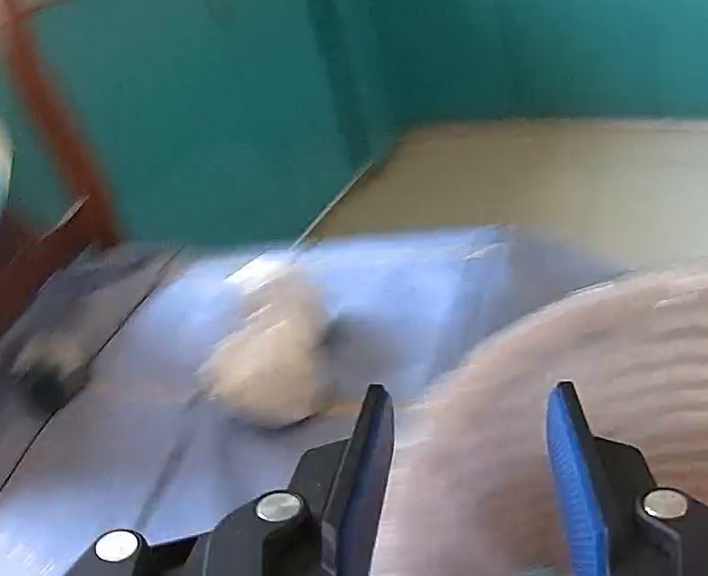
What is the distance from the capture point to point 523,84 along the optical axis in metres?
1.620

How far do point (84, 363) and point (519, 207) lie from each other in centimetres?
113.3

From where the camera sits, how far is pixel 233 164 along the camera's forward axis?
3.785 feet

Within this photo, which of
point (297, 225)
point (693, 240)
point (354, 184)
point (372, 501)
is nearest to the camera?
point (372, 501)

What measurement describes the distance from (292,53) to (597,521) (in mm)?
1383

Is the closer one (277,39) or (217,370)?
(217,370)

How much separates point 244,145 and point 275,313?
0.915 metres

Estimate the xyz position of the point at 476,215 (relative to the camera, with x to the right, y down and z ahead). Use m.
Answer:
(0.304, -0.181, 1.367)

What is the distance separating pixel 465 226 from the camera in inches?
52.48

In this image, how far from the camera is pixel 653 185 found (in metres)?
1.267

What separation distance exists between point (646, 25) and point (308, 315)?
153.8cm

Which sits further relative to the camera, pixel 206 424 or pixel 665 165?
pixel 665 165

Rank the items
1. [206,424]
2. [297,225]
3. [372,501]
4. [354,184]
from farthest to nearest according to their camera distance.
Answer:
[354,184] → [297,225] → [206,424] → [372,501]

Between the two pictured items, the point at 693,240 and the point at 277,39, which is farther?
the point at 277,39

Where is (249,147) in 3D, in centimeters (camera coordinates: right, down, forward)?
(-23.9, -30.3, 119.7)

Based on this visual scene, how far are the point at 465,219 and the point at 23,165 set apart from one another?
1.015m

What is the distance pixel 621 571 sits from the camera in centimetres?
6.1

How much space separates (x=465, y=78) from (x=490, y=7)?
253 millimetres

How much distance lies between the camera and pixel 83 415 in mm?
393

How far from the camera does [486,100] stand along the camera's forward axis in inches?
67.10

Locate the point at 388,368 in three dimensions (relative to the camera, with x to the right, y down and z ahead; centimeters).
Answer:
(2.0, 4.8, 33.3)

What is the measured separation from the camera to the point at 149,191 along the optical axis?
0.952 meters

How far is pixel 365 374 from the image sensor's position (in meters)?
0.335
